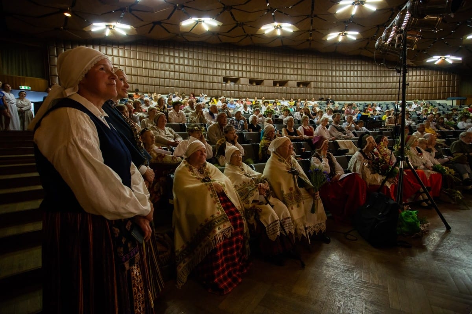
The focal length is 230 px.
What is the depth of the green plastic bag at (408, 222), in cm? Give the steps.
Edge pixels: (408, 210), (408, 235)
True span ≈ 29.4 cm
Span in pixels = 235 - 210 = 25 px
Depth = focal length · true span / span in pixels = 230 · 29.4 / 25 = 270.5 cm
